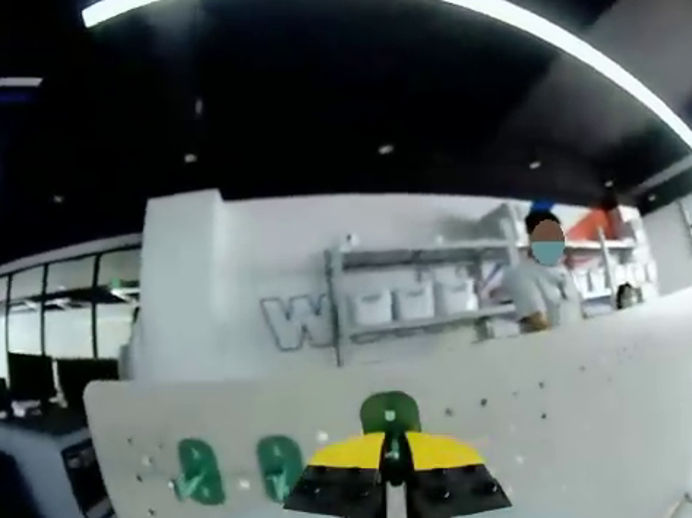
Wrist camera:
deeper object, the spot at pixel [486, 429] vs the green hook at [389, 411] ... the spot at pixel [486, 429]
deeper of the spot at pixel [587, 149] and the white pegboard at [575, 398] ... the spot at pixel [587, 149]
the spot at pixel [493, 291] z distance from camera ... 262.4 cm
